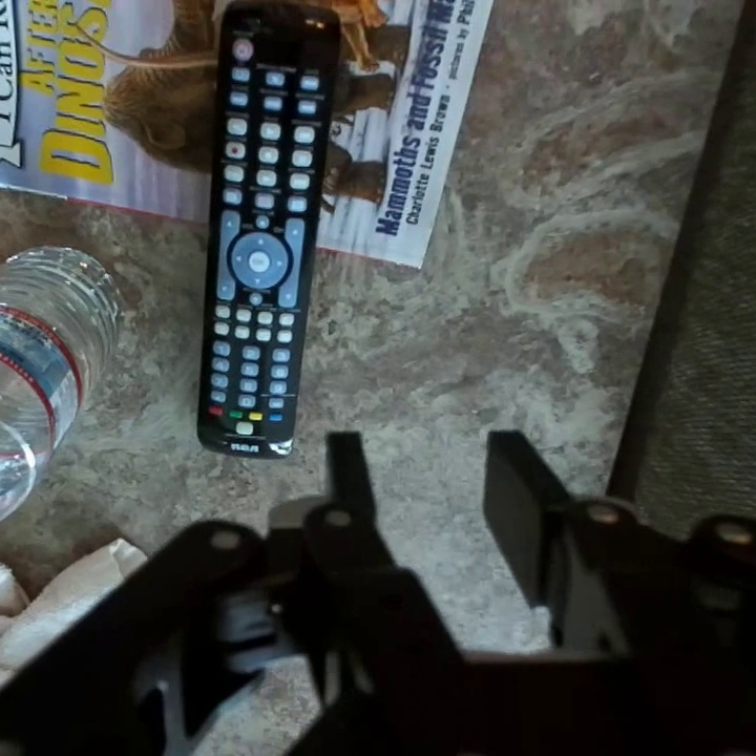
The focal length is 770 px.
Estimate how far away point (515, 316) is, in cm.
38.5
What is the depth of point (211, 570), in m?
0.112
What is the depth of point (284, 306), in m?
0.348
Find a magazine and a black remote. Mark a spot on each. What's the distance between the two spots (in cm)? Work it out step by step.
Magazine: at (69, 124), depth: about 34.9 cm
Black remote: at (279, 50), depth: about 30.5 cm
Offset across the image: about 9.7 cm
Depth offset = 34.9 - 30.5 = 4.4 cm
Total distance = sqrt(offset across the image^2 + depth offset^2) = sqrt(9.7^2 + 4.4^2) = 10.7 cm
